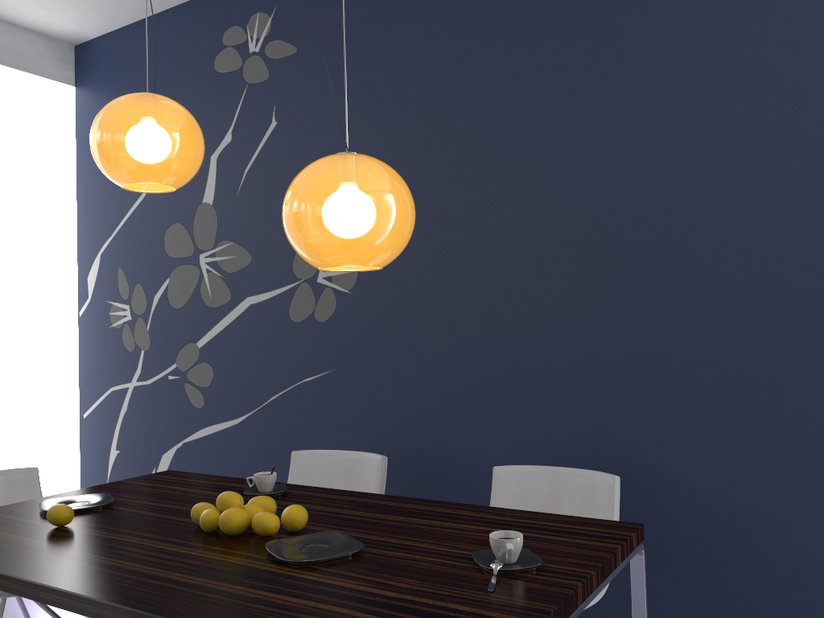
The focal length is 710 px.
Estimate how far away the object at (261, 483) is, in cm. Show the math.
Edge pixels: (245, 479), (276, 479)
True size ≈ 10.9 cm
Size in the image = 276 − 245 = 31 px
Distance = focal length × true size / size in the image = 710 × 10.9 / 31 = 249.6 cm
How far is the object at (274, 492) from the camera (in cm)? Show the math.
Edge pixels: (243, 492), (287, 488)
True size ≈ 16.1 cm
Size in the image = √((287 − 243)² + (492 − 488)²) = 44 px
Distance = focal length × true size / size in the image = 710 × 16.1 / 44 = 259.8 cm
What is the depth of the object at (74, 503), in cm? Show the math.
Edge pixels: (39, 508), (113, 497)
True size ≈ 25.8 cm
Size in the image = √((113 − 39)² + (508 − 497)²) = 75 px
Distance = focal length × true size / size in the image = 710 × 25.8 / 75 = 244.2 cm
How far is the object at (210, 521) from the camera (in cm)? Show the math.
Edge pixels: (210, 507), (210, 532)
True size ≈ 7.2 cm
Size in the image = 532 − 507 = 25 px
Distance = focal length × true size / size in the image = 710 × 7.2 / 25 = 204.5 cm
